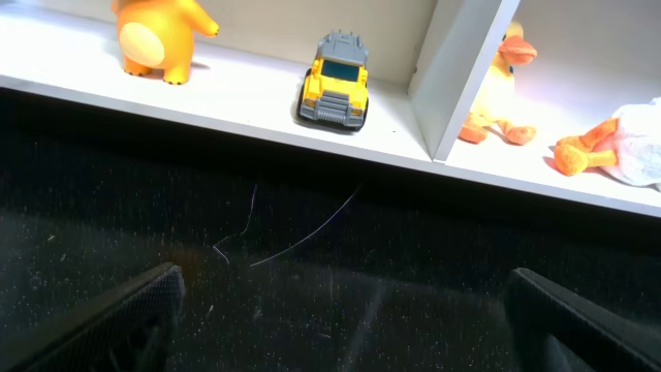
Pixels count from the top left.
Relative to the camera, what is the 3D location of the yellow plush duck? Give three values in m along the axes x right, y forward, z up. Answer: (0.177, 0.345, 0.087)
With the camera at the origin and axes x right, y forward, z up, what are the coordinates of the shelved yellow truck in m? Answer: (0.009, 0.279, 0.073)
